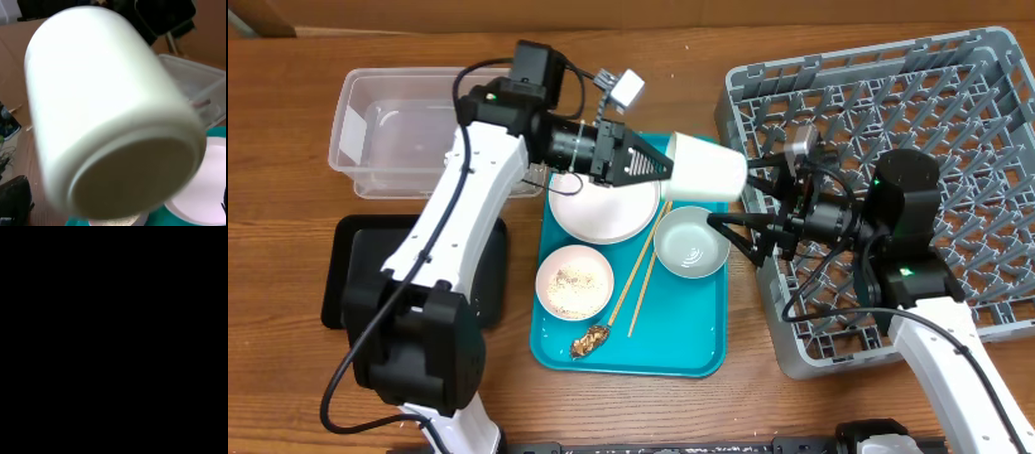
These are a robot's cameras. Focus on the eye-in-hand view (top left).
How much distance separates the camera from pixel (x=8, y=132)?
Close to 2.597 meters.
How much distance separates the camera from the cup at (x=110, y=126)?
Close to 0.058 meters.
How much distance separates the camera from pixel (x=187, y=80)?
Close to 0.619 meters.
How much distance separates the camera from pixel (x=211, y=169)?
Close to 0.379 meters.
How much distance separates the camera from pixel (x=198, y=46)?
Close to 0.742 meters.
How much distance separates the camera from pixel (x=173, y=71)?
Close to 0.674 meters.
